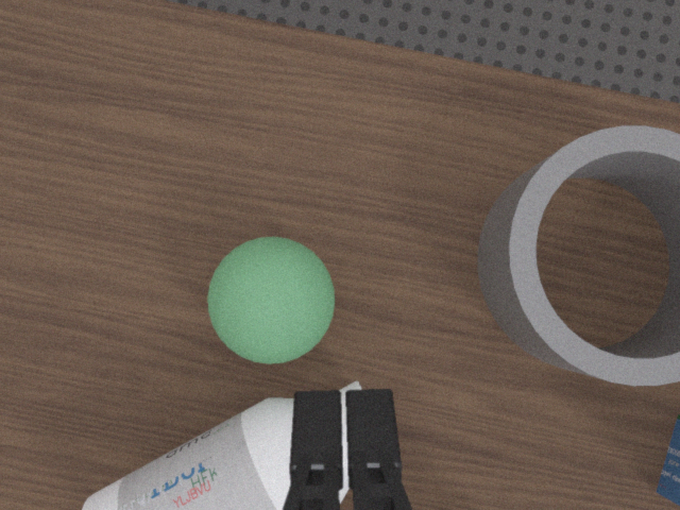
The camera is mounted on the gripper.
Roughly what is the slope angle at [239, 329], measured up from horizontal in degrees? 37
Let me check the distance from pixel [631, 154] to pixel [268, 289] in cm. 14.5
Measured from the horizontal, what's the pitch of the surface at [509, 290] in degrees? 90
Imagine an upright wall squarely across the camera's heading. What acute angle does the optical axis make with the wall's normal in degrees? 85
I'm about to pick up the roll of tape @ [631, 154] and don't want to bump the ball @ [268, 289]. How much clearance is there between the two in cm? 6.4
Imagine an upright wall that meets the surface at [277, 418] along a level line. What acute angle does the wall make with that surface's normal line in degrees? 58
